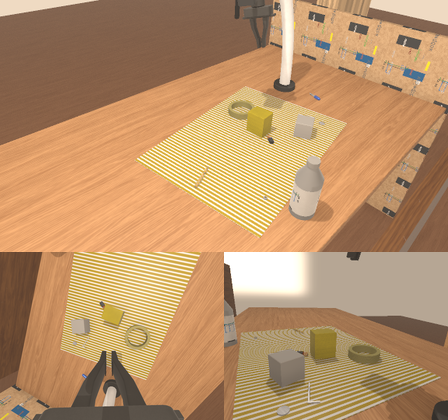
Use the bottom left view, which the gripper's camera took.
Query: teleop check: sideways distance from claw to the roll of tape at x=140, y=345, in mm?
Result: I'd say 129 mm to the right.
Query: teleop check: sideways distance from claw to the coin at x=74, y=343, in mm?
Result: I'd say 164 mm to the left.
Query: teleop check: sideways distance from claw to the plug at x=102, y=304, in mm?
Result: I'd say 25 mm to the left.
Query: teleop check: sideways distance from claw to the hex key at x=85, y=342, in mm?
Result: I'd say 110 mm to the left.
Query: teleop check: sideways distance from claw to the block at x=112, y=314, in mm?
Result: I'd say 14 mm to the right.
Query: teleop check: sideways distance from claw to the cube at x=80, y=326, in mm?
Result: I'd say 111 mm to the left.
